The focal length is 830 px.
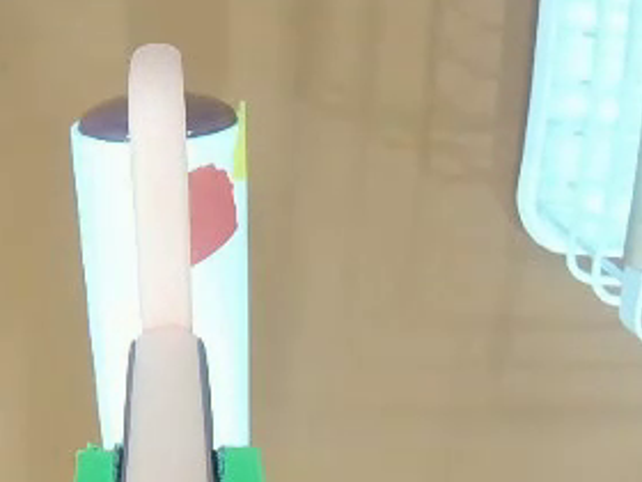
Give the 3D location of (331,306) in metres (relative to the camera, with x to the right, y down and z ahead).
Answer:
(0.006, 0.034, 0.440)

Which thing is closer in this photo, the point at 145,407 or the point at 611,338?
the point at 145,407

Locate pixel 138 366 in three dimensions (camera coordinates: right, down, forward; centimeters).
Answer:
(-3.5, 2.4, 15.7)

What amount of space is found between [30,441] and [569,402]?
31.7 cm

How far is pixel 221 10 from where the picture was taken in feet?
1.274

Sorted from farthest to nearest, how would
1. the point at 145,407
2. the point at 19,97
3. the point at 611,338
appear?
the point at 611,338, the point at 19,97, the point at 145,407

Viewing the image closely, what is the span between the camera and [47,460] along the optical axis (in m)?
0.437

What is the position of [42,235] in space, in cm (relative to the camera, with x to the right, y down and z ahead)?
(-13.9, -0.3, 40.3)

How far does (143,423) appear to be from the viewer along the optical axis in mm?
142

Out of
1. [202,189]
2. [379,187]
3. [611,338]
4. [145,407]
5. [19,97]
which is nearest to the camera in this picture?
[145,407]

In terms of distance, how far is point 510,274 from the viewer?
1.489 feet

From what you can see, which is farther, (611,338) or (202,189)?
(611,338)

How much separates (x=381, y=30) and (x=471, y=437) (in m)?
0.237

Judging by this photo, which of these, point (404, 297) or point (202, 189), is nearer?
point (202, 189)

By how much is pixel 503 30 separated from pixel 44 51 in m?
0.230

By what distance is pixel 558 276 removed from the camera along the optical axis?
460 mm

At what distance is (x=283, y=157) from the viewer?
413 mm

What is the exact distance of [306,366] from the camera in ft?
1.469

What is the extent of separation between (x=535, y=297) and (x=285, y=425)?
15.8cm

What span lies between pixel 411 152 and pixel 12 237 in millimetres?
208

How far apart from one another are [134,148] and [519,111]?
0.302m

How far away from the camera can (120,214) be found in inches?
7.23

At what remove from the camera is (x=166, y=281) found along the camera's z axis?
0.169 metres
